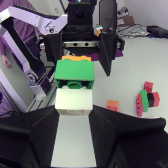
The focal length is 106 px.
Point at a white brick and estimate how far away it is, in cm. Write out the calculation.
Pixel: (74, 100)
Edge pixels: (55, 101), (91, 103)
Size in the image = sqrt((91 - 55)**2 + (103 - 101)**2) = 36 px
Physical size ~ 3.4 cm
Distance = focal length * physical size / size in the image = 106 * 3.4 / 36 = 10.0 cm
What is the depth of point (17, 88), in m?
1.277
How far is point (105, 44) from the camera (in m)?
0.150
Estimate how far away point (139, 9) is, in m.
1.127
